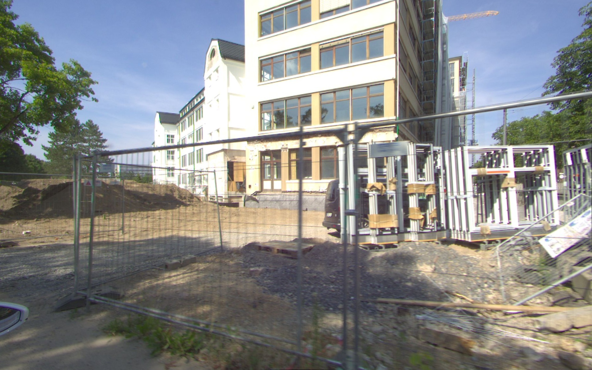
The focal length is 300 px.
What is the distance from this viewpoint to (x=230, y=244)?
340 inches

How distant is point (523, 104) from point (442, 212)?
656 centimetres

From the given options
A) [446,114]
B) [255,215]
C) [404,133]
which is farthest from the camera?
[404,133]

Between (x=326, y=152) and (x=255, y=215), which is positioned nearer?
(x=255, y=215)

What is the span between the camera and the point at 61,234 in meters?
9.47

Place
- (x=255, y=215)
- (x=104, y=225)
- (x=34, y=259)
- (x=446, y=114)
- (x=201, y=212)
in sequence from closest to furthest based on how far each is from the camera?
(x=446, y=114) → (x=34, y=259) → (x=104, y=225) → (x=255, y=215) → (x=201, y=212)

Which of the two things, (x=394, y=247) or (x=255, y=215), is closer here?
(x=394, y=247)

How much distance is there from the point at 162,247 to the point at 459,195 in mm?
7929

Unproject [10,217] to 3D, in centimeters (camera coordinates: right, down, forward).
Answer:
(-1391, 124, 1475)

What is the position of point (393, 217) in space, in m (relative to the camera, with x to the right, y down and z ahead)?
(2.25, 0.60, 7.03)

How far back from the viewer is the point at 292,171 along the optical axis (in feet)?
85.3

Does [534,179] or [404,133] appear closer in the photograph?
[534,179]

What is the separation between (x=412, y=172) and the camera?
98.6 ft

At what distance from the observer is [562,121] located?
1964 centimetres

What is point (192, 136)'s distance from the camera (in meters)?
66.3

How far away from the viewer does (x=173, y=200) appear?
25.1 metres

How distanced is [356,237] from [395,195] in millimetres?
1313

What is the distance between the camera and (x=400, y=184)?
7.45 meters

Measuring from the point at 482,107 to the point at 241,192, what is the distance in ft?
127

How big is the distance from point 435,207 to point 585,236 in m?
2.92

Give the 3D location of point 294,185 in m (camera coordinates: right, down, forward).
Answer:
(-0.17, -0.40, 25.39)

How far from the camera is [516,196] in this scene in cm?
808

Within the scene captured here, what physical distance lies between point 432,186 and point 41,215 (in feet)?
59.6
